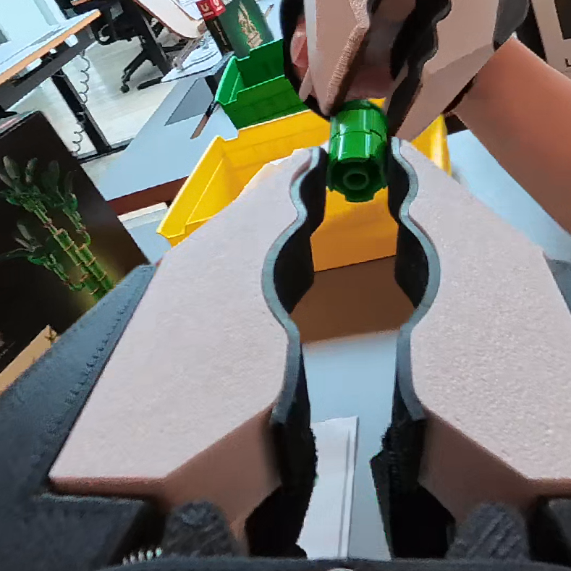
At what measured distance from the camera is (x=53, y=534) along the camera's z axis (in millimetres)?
67

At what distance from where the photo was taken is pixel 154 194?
3.132ft

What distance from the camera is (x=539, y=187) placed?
1.082 feet

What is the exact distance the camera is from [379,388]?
47.7 cm

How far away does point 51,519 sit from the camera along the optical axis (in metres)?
0.07

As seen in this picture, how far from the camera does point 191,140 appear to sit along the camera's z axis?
1.04 meters

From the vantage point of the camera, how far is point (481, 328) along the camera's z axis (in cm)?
8.1

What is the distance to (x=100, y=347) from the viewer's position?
86 mm

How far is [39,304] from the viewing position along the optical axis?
0.52 meters

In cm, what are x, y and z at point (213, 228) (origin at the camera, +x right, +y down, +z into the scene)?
(-1.2, -1.1, 10.6)
